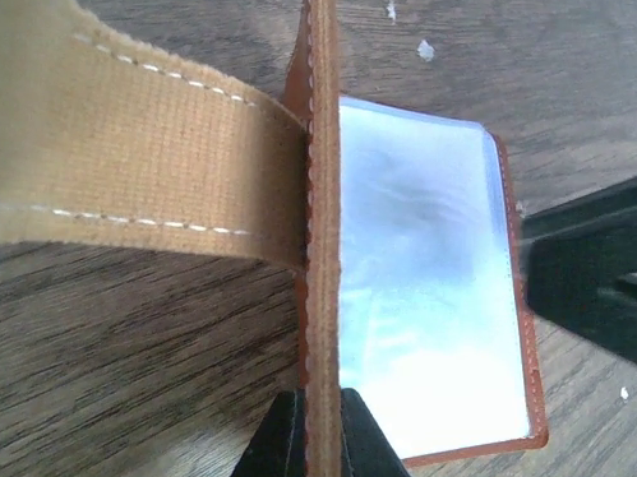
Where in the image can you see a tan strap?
(95, 144)

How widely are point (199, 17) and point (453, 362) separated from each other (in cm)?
11.9

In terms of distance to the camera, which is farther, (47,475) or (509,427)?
(509,427)

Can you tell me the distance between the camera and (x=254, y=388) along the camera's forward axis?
11.8 centimetres

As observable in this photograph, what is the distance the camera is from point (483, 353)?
153mm

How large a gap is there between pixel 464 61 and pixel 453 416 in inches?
4.80

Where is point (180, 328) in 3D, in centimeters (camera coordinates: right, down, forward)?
(-3.1, 2.0, 11.2)

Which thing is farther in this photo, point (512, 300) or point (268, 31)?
point (512, 300)

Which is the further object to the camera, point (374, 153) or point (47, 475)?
point (374, 153)

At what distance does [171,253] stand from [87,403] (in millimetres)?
36

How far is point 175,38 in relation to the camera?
124mm

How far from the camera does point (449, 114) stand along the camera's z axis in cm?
17.2

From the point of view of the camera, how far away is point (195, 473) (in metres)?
0.108

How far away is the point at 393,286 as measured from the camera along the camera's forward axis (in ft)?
0.466

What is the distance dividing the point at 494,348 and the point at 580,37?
15.9 centimetres

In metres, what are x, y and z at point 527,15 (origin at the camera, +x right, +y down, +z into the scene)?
(0.088, -0.093, 0.208)

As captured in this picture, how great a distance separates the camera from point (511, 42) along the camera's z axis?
19.9cm

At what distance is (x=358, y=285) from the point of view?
0.448 feet
